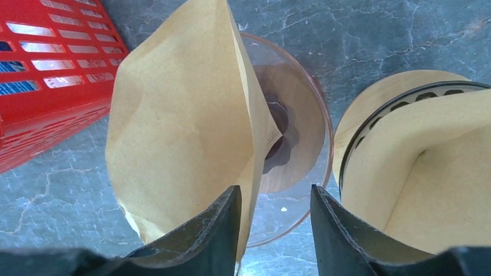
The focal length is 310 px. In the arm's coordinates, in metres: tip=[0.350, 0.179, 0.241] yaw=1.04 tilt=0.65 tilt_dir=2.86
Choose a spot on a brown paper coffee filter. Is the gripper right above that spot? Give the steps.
Brown paper coffee filter: at (185, 121)
Going straight down, the gripper lands at: (297, 150)
Offset right in the image ≈ -0.041 m
Offset up in the image ≈ 0.035 m
Image right, in the arm's axes = (cos(yaw), sin(yaw)) = (cos(1.04), sin(1.04)) = (0.506, 0.862)
Image up, in the arm's axes = (-sin(yaw), cos(yaw)) = (-0.862, 0.506)
Move = offset right × image right + offset up × image up = -0.041 × (0.506, 0.862) + 0.035 × (-0.862, 0.506) = (-0.051, -0.018) m
Goal = tip + move = (0.350, 0.179) + (-0.051, -0.018) = (0.299, 0.161) m
Distance to move = √((-0.051)² + (-0.018)²) = 0.054 m
Lined up (within 0.02 m)? 0.054 ≥ 0.02, so no
